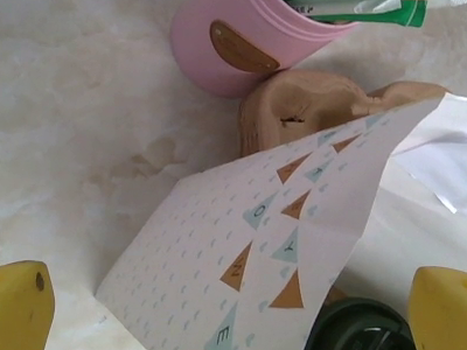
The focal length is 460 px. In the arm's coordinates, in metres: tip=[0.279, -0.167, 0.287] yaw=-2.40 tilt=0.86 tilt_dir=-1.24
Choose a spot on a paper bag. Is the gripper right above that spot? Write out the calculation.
Paper bag: pixel (221, 284)
Going straight down, the gripper lands at: (70, 270)
Gap right in the picture ≈ 0.024 m
Gap up in the picture ≈ -0.002 m
Picture right, in the arm's axes = (cos(yaw), sin(yaw)) = (cos(-2.40), sin(-2.40)) = (-0.737, -0.675)
Picture up, in the arm's axes = (-sin(yaw), cos(yaw)) = (0.675, -0.737)
Move = gap right * picture right + gap up * picture up = 0.024 * (-0.737, -0.675) + (-0.002) * (0.675, -0.737) = (-0.019, -0.015) m
Target = tip + move = (0.279, -0.167) + (-0.019, -0.015) = (0.260, -0.182) m
Length of the move = sqrt((-0.019)^2 + (-0.015)^2) = 0.024 m
Lined up (within 0.02 m)? 0.024 >= 0.02, so no
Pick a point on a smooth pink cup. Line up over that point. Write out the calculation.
Smooth pink cup: pixel (237, 34)
Going straight down, the gripper lands at: (70, 270)
Gap right in the picture ≈ 0.081 m
Gap up in the picture ≈ 0.156 m
Picture right, in the arm's axes = (cos(yaw), sin(yaw)) = (cos(-2.40), sin(-2.40)) = (-0.737, -0.675)
Picture up, in the arm's axes = (-sin(yaw), cos(yaw)) = (0.675, -0.737)
Move = gap right * picture right + gap up * picture up = 0.081 * (-0.737, -0.675) + 0.156 * (0.675, -0.737) = (0.046, -0.170) m
Target = tip + move = (0.279, -0.167) + (0.046, -0.170) = (0.325, -0.337) m
Length of the move = sqrt(0.046^2 + (-0.170)^2) = 0.176 m
Lined up before moving (within 0.02 m)? 0.176 >= 0.02, so no
